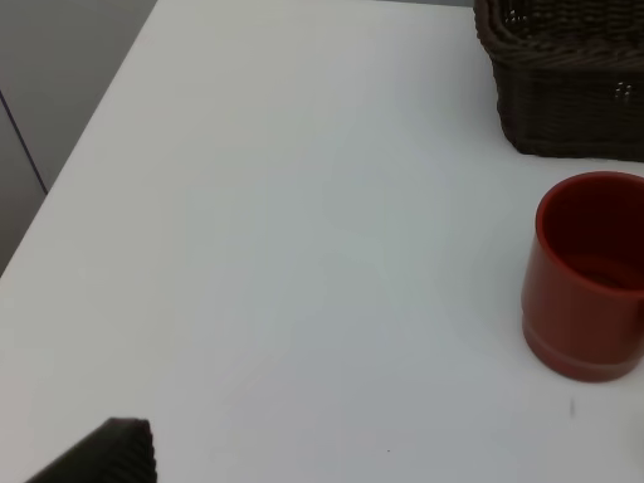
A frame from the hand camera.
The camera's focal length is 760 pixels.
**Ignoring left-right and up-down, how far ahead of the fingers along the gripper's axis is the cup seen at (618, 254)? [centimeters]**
28.9 centimeters.

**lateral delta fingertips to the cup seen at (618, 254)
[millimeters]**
Right by 129 millimeters.

